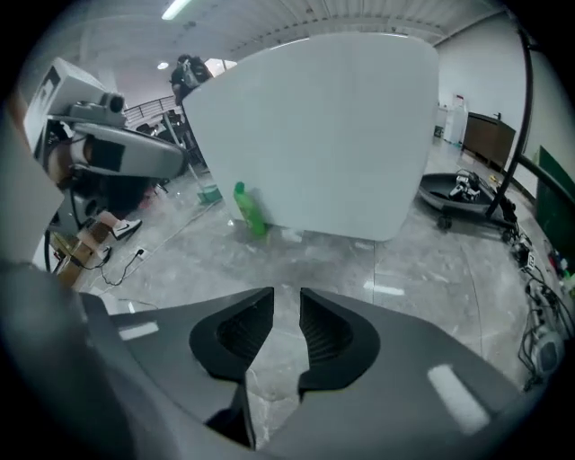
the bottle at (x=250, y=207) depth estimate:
0.47 m
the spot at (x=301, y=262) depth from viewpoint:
0.43 m
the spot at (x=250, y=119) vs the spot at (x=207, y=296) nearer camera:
The spot at (x=250, y=119)
